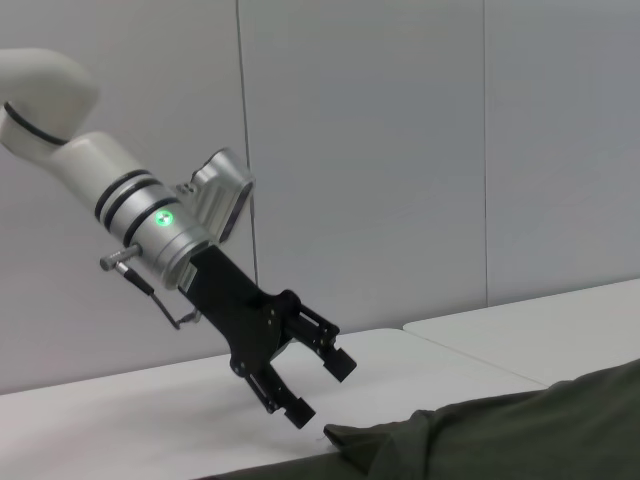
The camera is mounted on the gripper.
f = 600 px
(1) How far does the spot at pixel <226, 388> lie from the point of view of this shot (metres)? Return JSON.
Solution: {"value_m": 0.692}
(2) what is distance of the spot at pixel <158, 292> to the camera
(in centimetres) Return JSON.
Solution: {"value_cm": 79.2}
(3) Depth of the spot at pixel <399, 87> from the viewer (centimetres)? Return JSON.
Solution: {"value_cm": 90.4}
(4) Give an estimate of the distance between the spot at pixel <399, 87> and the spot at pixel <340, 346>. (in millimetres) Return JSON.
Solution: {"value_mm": 391}
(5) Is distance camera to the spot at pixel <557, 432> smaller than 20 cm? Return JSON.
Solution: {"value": false}
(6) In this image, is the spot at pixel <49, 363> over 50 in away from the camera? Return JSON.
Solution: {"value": false}
